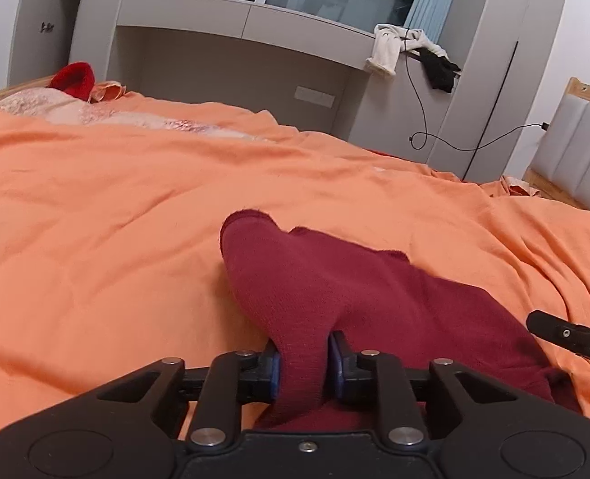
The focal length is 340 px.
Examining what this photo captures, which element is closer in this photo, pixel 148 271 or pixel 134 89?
pixel 148 271

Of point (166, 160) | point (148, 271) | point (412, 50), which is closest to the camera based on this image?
point (148, 271)

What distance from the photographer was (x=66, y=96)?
0.70 metres

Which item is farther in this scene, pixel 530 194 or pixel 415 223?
pixel 530 194

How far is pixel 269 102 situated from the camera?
2113 mm

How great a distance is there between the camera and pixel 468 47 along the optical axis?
4.867 ft

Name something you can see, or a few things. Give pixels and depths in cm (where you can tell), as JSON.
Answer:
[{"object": "orange bed", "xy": [78, 227], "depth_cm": 25.2}, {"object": "maroon garment", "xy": [349, 303]}]

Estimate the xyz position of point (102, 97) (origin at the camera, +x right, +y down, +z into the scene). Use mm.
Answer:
(-687, -511, 976)

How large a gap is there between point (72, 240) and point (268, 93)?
6.842 ft

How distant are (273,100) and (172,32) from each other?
0.85m

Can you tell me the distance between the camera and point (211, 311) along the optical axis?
212mm

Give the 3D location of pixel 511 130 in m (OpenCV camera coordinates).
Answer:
(1.312, -0.690, 1.668)

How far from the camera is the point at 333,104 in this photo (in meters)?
2.14

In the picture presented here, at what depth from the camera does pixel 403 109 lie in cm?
164.1

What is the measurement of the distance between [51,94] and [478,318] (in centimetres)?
102.2

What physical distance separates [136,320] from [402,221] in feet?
1.14

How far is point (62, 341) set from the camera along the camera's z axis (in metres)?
0.15

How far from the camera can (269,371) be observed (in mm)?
102
